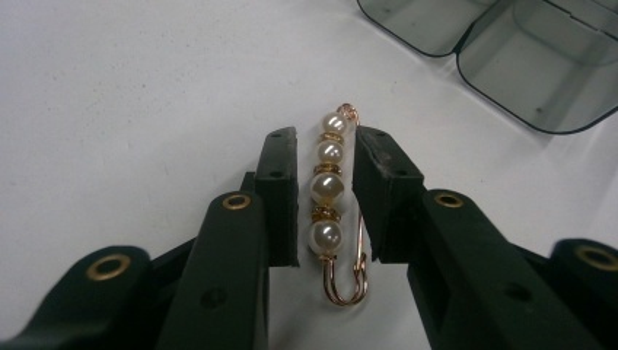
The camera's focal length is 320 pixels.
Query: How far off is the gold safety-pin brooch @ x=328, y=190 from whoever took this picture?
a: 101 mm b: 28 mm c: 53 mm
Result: a: 101 mm
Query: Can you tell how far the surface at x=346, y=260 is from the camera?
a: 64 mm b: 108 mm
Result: b: 108 mm
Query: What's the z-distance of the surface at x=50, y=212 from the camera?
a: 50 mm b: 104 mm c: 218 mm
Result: b: 104 mm
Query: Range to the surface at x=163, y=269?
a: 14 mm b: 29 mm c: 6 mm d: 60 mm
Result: d: 60 mm
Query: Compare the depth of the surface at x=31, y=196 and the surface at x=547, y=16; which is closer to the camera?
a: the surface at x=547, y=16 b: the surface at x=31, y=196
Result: b: the surface at x=31, y=196
